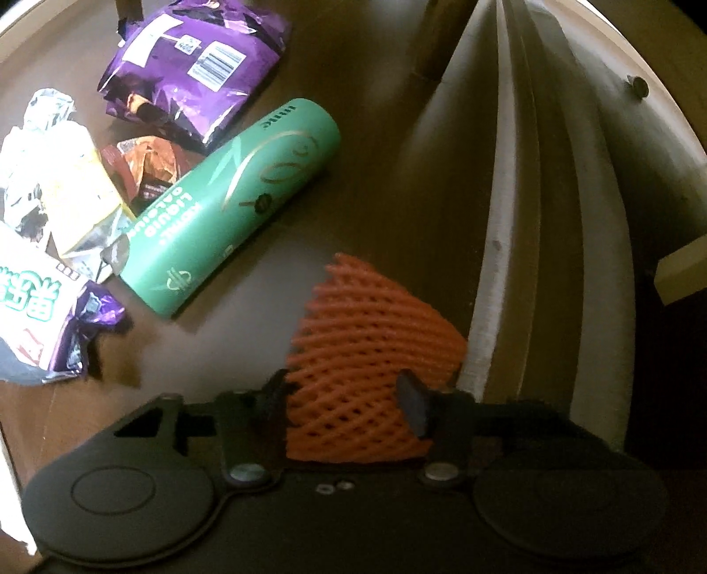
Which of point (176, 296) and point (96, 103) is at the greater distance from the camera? point (96, 103)
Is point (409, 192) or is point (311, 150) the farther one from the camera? point (409, 192)
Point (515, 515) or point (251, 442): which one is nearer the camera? point (515, 515)
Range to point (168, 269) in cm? 13.8
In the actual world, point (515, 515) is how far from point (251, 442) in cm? 5.6
